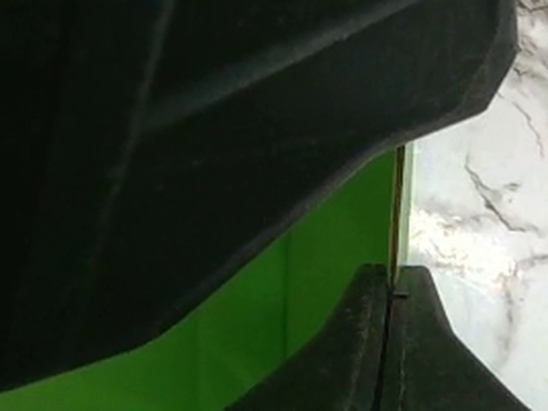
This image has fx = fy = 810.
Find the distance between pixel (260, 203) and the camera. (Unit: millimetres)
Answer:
Somewhere near 85mm.
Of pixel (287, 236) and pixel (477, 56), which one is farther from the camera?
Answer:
Pixel (287, 236), by depth.
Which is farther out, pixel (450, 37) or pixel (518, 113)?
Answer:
Pixel (518, 113) is the more distant one.
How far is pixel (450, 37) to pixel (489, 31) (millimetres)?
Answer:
They're about 9mm apart.
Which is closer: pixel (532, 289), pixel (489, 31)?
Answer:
Pixel (489, 31) sits closer.
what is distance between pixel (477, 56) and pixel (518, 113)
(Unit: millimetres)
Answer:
approx 149mm
